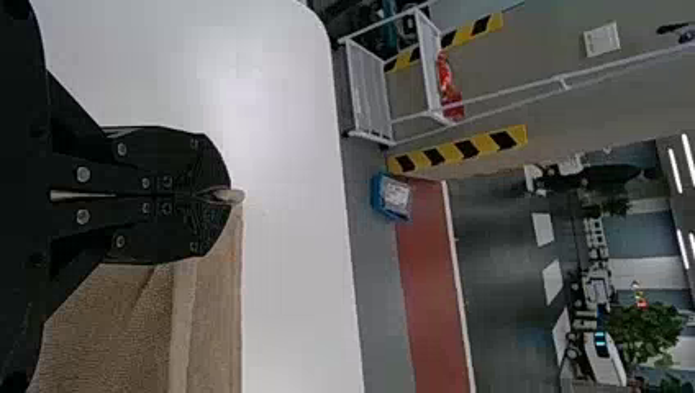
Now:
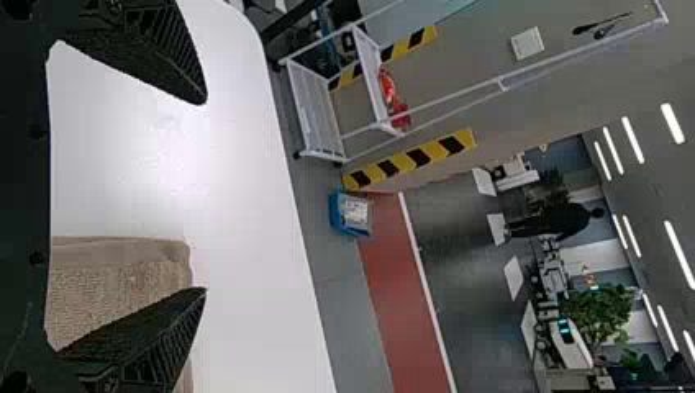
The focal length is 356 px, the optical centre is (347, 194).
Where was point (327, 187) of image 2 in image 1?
[370, 168]
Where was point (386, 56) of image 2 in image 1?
[446, 42]
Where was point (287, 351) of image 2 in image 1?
[323, 317]
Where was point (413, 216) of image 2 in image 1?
[454, 207]
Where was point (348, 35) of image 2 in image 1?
[410, 17]
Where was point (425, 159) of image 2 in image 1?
[473, 151]
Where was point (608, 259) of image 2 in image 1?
[664, 277]
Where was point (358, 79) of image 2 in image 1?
[414, 63]
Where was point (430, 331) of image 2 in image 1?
[456, 322]
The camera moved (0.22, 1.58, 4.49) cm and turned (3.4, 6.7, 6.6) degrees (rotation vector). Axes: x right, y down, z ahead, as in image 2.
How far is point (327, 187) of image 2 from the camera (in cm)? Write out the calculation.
Same point in image 1: (370, 168)
Lens distortion: small
Without the rotation = (370, 168) rotated by (-3.4, -6.7, -6.6) degrees = (326, 189)
Shift in y = 189 − 187 = 2 px, too small to triangulate
Estimated depth ≈ 201.0 cm
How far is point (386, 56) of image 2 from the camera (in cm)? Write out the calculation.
Same point in image 1: (446, 42)
Lens distortion: small
Without the rotation = (446, 42) rotated by (-3.4, -6.7, -6.6) degrees = (385, 62)
Shift in y = 62 − 56 = 6 px, too small to triangulate
Estimated depth ≈ 203.9 cm
